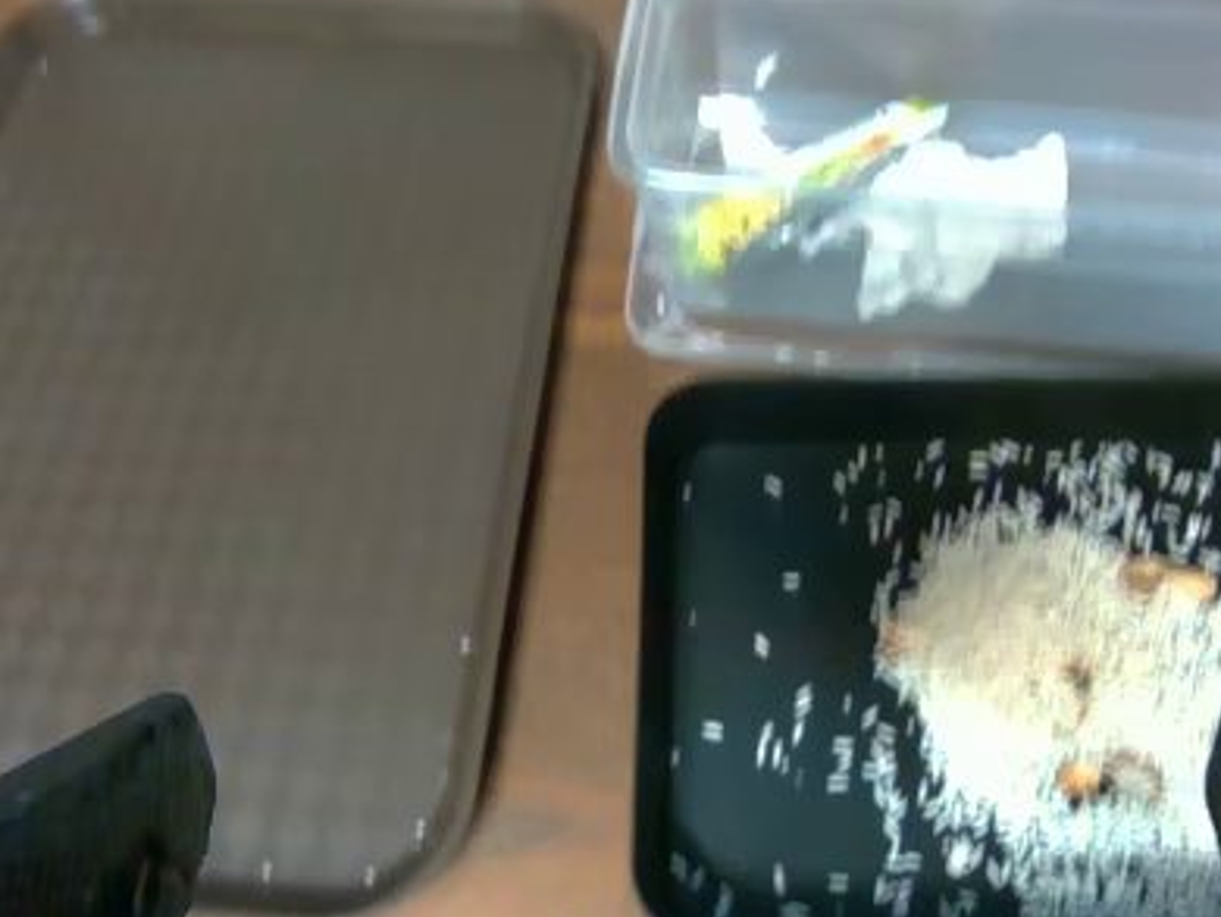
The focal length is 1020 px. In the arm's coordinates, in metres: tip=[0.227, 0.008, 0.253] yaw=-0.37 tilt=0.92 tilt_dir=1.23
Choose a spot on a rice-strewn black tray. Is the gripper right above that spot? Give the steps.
Rice-strewn black tray: at (765, 571)
Spot straight below the gripper: (720, 903)
Gap right in the picture ~ 0.017 m
Gap up in the picture ~ 0.111 m
Picture right, in the arm's axes = (cos(yaw), sin(yaw)) = (cos(-0.37), sin(-0.37)) = (0.932, -0.362)
Picture up, in the arm's axes = (-sin(yaw), cos(yaw)) = (0.362, 0.932)
Move = gap right * picture right + gap up * picture up = 0.017 * (0.932, -0.362) + 0.111 * (0.362, 0.932) = (0.056, 0.097) m
Target = tip + move = (0.227, 0.008) + (0.056, 0.097) = (0.283, 0.105) m
Distance to move = sqrt(0.056**2 + 0.097**2) = 0.112 m
Lined up (within 0.02 m)? 0.112 >= 0.02, so no
